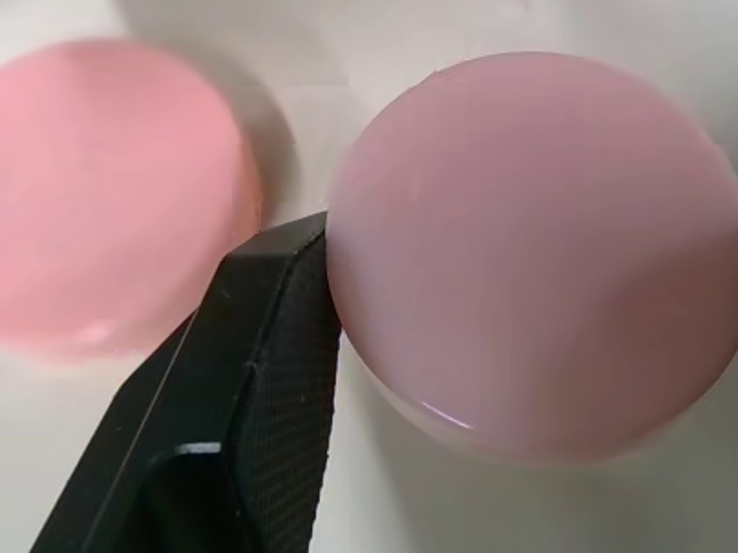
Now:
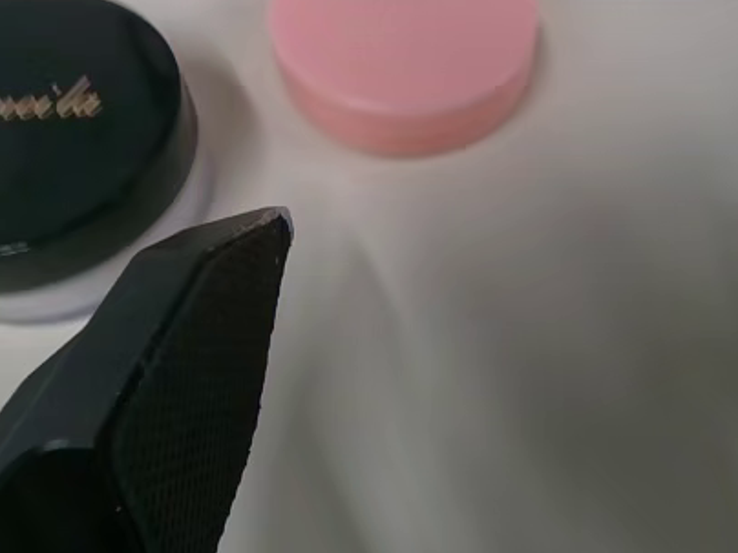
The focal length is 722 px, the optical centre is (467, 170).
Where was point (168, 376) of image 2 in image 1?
on the gripper
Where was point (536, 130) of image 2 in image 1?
hidden
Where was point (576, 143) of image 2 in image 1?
hidden
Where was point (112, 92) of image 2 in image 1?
out of view
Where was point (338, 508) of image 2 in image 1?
out of view
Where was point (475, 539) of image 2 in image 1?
out of view
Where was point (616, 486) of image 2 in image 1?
out of view
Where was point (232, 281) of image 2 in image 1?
on the gripper
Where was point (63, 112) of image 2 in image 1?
out of view
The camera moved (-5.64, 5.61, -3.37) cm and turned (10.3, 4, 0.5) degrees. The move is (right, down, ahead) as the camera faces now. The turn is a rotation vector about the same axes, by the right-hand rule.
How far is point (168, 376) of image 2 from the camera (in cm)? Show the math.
Match in image 1: it moves with the camera, so can't triangulate
Estimated depth ≈ 6.3 cm
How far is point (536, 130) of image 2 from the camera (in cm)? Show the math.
Match in image 1: hidden, so can't triangulate
Estimated depth ≈ 15.9 cm
